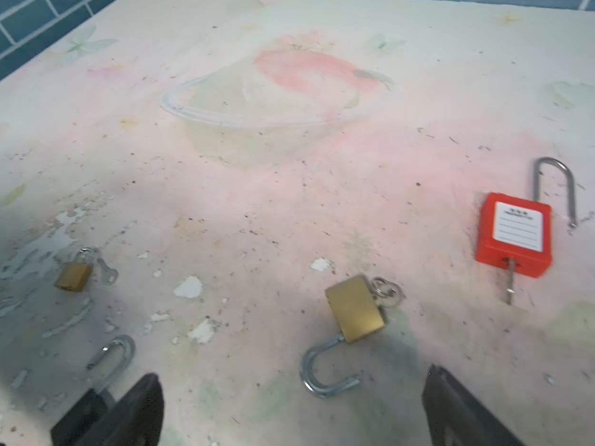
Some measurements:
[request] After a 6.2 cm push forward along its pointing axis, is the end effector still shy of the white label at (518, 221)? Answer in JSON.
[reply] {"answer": true}
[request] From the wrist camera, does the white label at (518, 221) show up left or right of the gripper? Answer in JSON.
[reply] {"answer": "right"}
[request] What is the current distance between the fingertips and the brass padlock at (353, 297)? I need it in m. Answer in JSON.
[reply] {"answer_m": 0.127}
